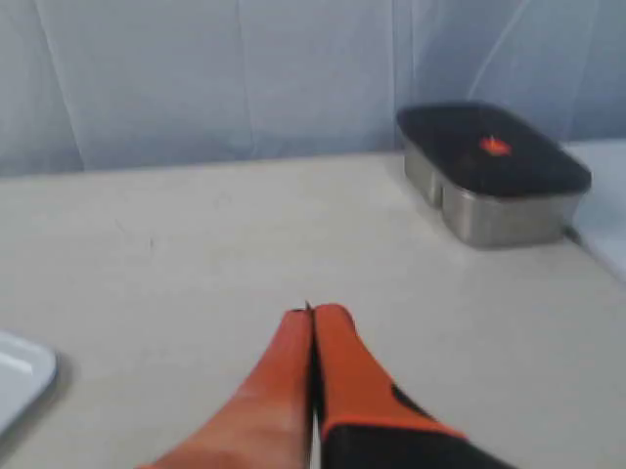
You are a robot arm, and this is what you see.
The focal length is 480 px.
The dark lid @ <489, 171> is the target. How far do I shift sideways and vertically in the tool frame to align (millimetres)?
Right by 182 mm; down by 55 mm

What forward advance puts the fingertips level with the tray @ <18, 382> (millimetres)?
187 mm

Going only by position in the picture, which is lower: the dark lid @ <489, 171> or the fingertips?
The fingertips

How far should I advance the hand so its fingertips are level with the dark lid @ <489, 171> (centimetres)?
37.1 cm

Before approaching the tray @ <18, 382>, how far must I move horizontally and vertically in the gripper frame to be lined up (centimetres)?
Left by 21.0 cm; down by 16.1 cm

